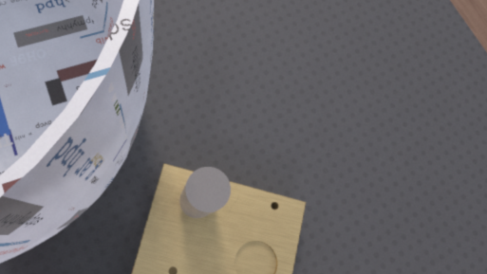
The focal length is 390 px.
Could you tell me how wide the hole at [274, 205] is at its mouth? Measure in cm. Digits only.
0.5
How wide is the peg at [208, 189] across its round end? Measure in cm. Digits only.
2.2
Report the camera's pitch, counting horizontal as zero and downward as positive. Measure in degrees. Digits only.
71
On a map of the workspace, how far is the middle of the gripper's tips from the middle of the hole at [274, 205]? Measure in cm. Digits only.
7.1
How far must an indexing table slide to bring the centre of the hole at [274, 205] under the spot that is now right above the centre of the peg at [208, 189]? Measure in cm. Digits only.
5.1
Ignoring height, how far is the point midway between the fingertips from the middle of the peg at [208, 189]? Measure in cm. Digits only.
4.1
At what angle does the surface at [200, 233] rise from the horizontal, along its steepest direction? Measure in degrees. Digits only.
0
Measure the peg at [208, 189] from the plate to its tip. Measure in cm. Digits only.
6.1
